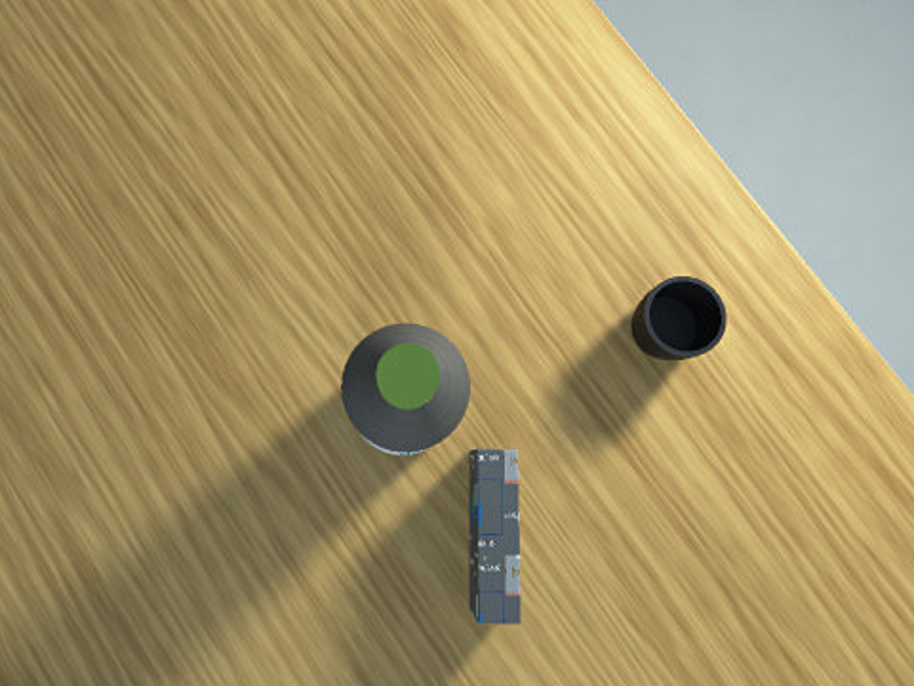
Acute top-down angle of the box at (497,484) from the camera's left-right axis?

90°.

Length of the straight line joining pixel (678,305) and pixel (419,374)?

25 cm.

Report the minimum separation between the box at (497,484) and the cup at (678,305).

11 cm.

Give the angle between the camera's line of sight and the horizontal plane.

79°.

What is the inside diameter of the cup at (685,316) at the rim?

5 cm.

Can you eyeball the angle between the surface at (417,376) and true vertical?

90°.

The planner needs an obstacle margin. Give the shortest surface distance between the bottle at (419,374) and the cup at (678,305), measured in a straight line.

13 cm.

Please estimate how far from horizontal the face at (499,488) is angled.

0°.

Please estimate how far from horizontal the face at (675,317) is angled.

0°.

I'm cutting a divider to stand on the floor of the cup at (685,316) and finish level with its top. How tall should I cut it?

3 cm.

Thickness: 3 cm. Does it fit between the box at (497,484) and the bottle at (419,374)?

No.

